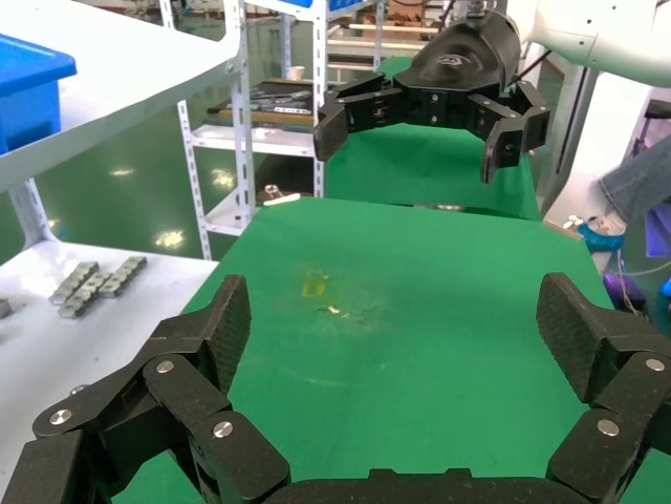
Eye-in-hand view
(1) How far away from the viewer does point column 512, row 427 sit?
Solution: ~46.0 cm.
(2) How far away from the viewer does point column 100, row 313 sit?
Solution: ~75.6 cm.
(3) How far away from the viewer does point column 498, row 195 sit?
Solution: ~132.2 cm.
(4) How far away from the viewer does point column 267, row 276 sit?
Solution: ~66.4 cm.
(5) How far away from the viewer does point column 327, row 425 sit?
Solution: ~45.9 cm.
